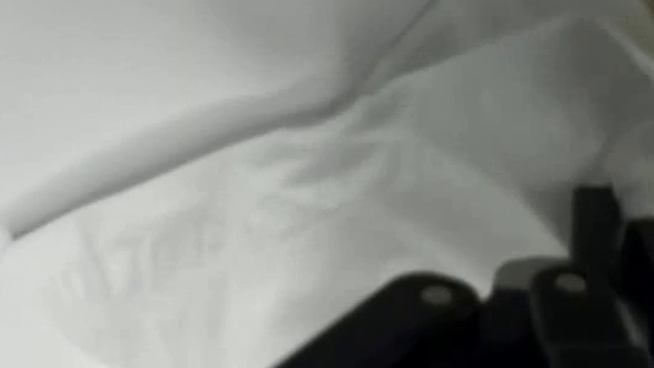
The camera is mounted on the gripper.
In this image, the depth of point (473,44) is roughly 19.1cm.
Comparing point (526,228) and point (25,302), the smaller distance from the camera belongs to point (526,228).
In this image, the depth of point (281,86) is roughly 21.1cm.
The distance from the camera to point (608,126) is 16.5cm.
